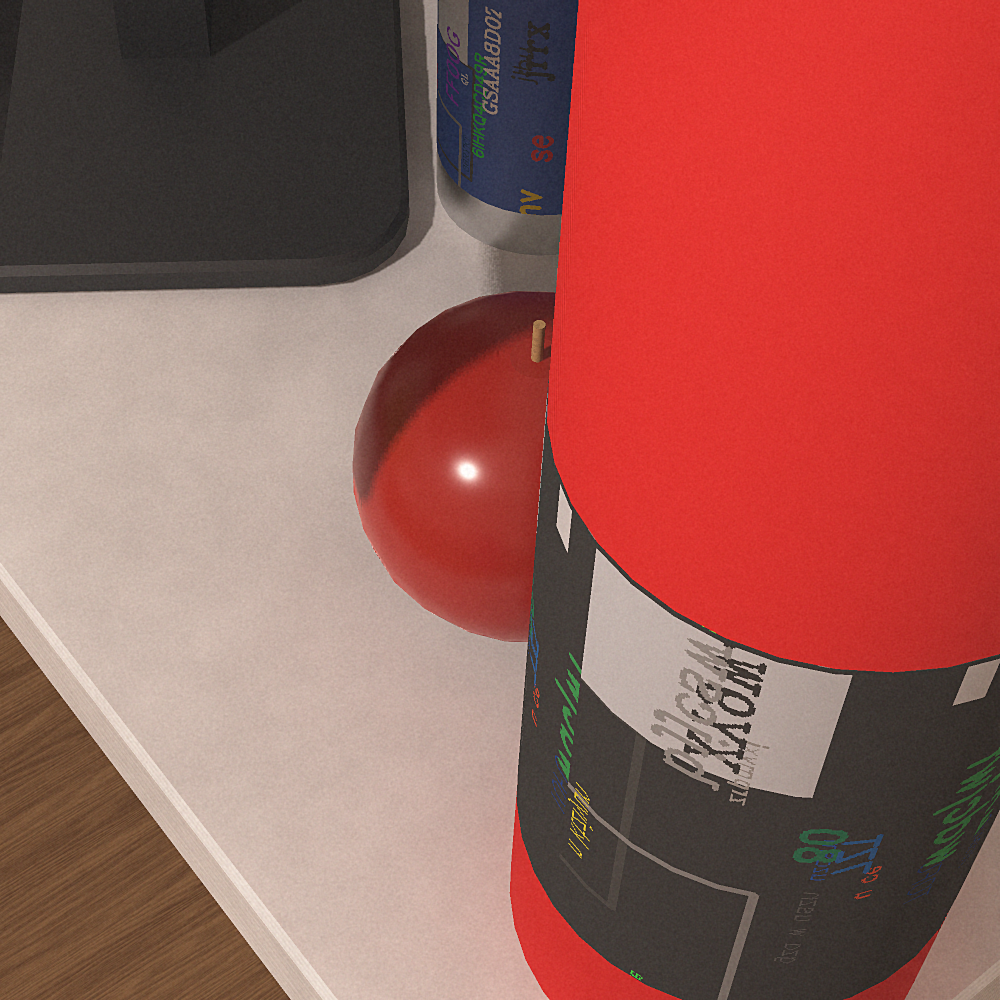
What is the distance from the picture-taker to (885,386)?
0.700 feet

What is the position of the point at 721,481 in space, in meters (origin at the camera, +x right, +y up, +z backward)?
(0.027, 0.002, -0.237)

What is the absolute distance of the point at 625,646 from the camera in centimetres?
27.8

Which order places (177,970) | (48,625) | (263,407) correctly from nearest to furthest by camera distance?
(48,625) → (263,407) → (177,970)

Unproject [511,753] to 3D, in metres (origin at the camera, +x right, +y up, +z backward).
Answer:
(0.003, -0.056, -0.426)

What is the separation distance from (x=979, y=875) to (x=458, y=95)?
22.8 cm

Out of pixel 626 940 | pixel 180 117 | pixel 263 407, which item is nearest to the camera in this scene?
pixel 626 940

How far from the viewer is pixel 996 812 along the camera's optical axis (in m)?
0.324

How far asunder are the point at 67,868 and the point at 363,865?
754mm

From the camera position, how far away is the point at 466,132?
49.5cm

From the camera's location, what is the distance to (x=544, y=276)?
514mm

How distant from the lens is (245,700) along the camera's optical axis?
432 millimetres

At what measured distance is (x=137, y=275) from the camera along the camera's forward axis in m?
0.500

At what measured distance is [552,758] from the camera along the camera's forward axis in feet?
1.071

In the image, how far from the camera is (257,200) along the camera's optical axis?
51.4 cm

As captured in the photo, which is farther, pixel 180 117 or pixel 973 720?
pixel 180 117

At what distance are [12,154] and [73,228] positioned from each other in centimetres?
3.4

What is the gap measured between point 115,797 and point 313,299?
70.1cm

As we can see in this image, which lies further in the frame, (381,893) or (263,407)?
(263,407)

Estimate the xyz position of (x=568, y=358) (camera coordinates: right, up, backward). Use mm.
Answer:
(9, 19, -257)

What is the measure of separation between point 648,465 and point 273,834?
0.195 m

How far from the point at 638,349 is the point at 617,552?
0.134ft

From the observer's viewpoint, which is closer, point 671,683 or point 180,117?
point 671,683
